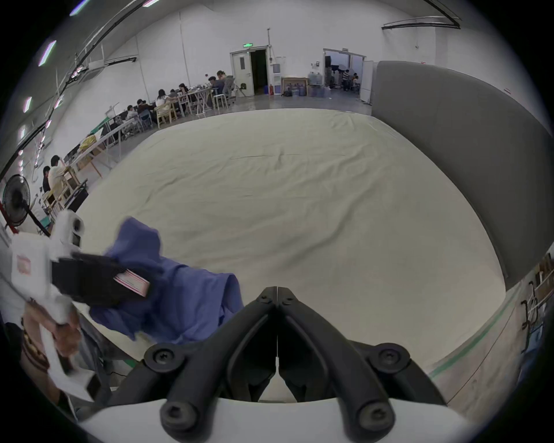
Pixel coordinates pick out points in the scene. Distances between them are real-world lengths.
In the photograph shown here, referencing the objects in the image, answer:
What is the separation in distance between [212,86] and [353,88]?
5.97 metres

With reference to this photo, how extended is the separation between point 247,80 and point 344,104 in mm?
3877

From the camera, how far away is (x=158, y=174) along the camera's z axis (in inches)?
20.71

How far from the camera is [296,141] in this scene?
597mm

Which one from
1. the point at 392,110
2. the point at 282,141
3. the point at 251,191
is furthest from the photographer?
the point at 392,110

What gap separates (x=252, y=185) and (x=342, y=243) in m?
0.26

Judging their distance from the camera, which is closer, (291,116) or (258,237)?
(258,237)

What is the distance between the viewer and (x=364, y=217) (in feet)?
1.09

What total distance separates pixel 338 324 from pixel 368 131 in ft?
3.00

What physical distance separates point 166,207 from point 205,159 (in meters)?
0.25

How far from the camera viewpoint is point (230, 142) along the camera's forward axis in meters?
0.64

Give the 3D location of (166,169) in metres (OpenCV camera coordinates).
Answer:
(-0.441, -0.212, 0.543)

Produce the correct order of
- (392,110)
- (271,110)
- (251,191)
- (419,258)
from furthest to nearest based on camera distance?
(271,110) > (392,110) > (251,191) > (419,258)

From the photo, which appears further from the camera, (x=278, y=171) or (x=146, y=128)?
(x=146, y=128)

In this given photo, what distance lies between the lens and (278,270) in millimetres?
269

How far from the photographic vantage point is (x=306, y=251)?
289 mm

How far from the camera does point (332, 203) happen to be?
0.36 metres

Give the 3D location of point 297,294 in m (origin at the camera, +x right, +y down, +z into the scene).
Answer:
(0.033, 0.114, 0.240)

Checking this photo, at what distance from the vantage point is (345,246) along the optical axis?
290 millimetres

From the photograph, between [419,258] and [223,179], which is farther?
[223,179]

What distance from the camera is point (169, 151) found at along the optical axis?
0.68 metres

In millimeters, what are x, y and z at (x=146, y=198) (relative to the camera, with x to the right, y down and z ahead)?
(-433, -77, 429)

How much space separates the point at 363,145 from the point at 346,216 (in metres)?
0.45
